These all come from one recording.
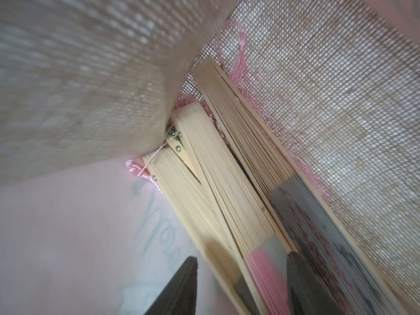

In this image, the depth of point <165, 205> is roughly seventeen centimetres.
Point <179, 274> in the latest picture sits eight centimetres from the camera.
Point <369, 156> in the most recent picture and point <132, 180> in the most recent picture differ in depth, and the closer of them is point <369, 156> in the most recent picture.
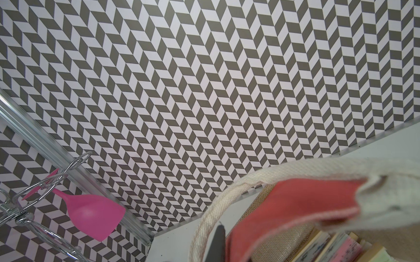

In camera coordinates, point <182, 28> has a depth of thirty-four centimetres.
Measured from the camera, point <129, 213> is fifty-three centimetres away.
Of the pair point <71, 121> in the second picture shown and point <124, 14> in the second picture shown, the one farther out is point <71, 121> in the second picture shown.
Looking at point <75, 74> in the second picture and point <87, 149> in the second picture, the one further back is point <87, 149> in the second picture.
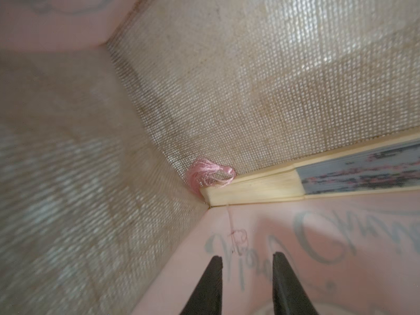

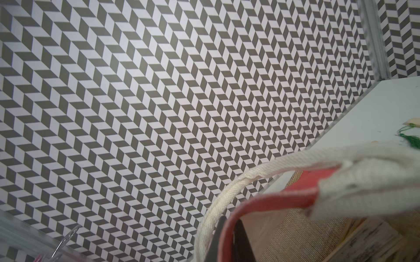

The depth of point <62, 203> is thirty-eight centimetres.
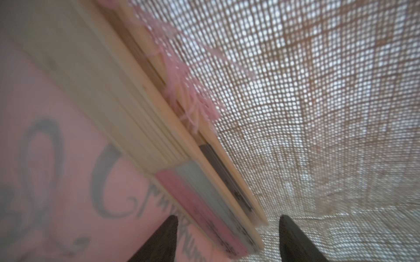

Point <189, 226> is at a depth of twelve centimetres.
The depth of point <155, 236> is seven centimetres.
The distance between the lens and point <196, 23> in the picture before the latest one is thirty-seven centimetres.
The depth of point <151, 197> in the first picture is seventeen centimetres.
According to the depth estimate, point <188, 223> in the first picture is thirteen centimetres from the camera.
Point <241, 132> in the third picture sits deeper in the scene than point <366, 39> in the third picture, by four centimetres.
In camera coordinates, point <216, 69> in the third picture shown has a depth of eleven centimetres.
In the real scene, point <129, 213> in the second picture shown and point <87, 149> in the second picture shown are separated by twenty-three centimetres, point to point.
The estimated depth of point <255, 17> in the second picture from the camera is thirty-three centimetres.
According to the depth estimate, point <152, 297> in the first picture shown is fourteen centimetres from the camera.
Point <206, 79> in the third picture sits eleven centimetres from the camera.
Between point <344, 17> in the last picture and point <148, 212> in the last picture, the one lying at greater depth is point <148, 212> in the last picture.
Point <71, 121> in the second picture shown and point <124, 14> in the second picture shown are twenty-seven centimetres apart.
